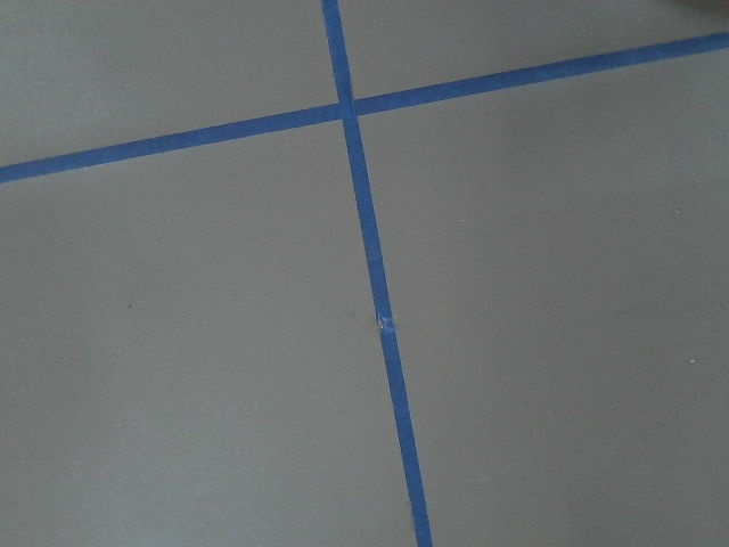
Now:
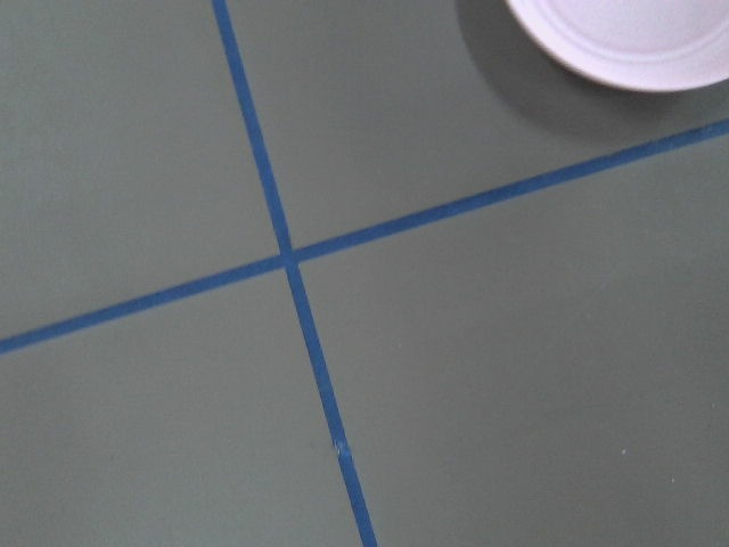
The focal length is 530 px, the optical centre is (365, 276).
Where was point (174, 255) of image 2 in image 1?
[218, 90]
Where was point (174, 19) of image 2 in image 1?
out of view
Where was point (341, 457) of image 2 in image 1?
[383, 333]
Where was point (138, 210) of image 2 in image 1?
[181, 32]
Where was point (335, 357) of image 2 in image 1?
[388, 226]
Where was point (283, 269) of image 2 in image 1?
[339, 120]
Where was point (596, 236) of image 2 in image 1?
[696, 124]
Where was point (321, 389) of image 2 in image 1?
[369, 259]
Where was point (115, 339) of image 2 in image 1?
[144, 178]
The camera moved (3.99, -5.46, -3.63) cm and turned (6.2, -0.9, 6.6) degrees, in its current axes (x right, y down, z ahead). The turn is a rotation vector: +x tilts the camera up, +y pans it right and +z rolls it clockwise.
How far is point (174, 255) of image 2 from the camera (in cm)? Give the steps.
Match in image 1: (218, 90)
Lens distortion: small
With the camera's turn undone = (218, 90) rotated by (-6.2, 0.9, -6.6) degrees = (215, 170)
Parallax in y = 170 - 255 = -85 px
Pixels from centre = 170 - 276 = -106 px
Depth = (focal length * move down - pixels from centre * move ahead) / parallax = (530 * (-5.46) - (-106) * (-3.63)) / (-85) = (-2893.8 - 384.78) / (-85) = -3278.58 / (-85) = 38.6 cm
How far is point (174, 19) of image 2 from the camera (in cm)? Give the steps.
Match in image 1: out of view, so can't triangulate
Depth by eye: about 38.8 cm
